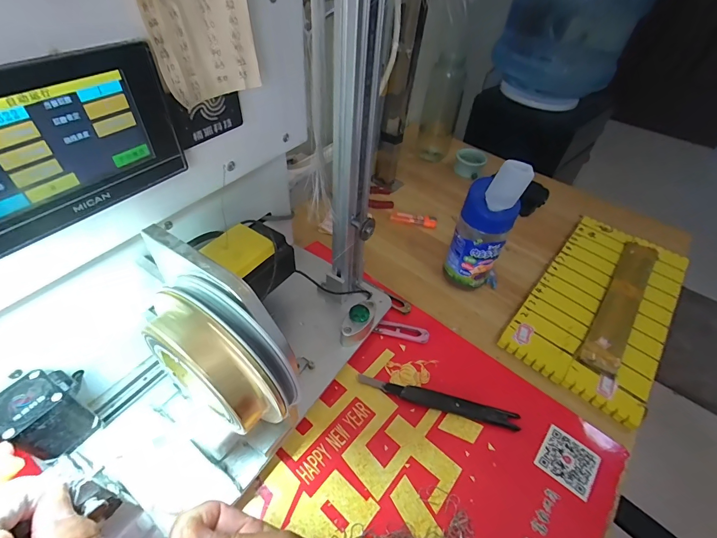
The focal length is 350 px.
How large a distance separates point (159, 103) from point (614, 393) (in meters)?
0.519

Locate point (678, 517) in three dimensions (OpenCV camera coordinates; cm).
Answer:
(108.3, 84.4, 118.0)

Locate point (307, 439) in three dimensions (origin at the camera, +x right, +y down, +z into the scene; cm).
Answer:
(-5.1, 17.2, 35.2)

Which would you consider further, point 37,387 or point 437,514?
point 437,514

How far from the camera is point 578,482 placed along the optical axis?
0.343m

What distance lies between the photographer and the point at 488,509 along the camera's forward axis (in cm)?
32.3

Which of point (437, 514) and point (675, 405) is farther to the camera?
point (675, 405)

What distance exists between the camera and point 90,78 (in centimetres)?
19.6

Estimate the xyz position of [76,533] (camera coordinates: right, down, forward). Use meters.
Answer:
(-0.135, 0.127, 0.169)

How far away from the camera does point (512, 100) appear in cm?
86.5

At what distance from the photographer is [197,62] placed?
0.240 m

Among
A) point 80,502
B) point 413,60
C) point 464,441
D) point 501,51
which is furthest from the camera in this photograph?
point 501,51

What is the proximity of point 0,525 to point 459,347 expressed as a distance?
0.401 meters

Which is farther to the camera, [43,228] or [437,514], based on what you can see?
[437,514]

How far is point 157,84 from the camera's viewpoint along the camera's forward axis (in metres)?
0.223

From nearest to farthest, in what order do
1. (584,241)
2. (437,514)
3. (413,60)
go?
(437,514), (413,60), (584,241)

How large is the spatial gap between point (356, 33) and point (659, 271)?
58.0 cm

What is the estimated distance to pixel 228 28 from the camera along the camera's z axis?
243 mm

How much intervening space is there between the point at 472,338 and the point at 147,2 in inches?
17.36

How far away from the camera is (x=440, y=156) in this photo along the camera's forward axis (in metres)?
0.748

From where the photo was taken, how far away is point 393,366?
1.362 ft

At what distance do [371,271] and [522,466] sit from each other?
30.1 centimetres

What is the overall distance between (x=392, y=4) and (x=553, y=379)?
52.5cm
